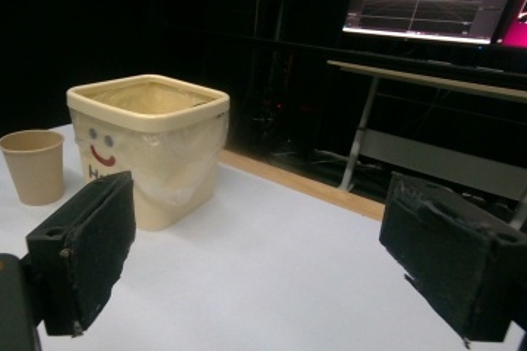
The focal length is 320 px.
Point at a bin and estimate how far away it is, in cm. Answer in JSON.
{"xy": [150, 119], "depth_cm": 31.6}
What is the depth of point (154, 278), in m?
0.324
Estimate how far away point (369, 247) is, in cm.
40.3
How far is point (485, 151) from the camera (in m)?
1.606
